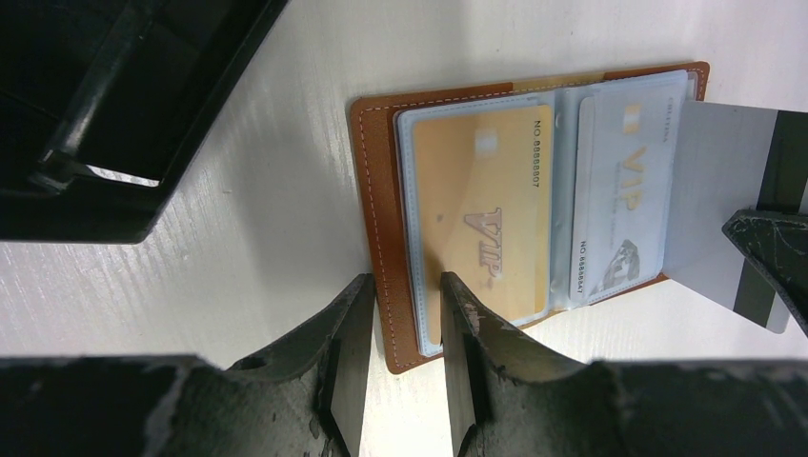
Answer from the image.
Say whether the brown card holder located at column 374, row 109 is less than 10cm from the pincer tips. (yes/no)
yes

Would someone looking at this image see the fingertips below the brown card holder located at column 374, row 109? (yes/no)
yes

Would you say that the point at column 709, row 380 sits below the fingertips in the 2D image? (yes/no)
yes

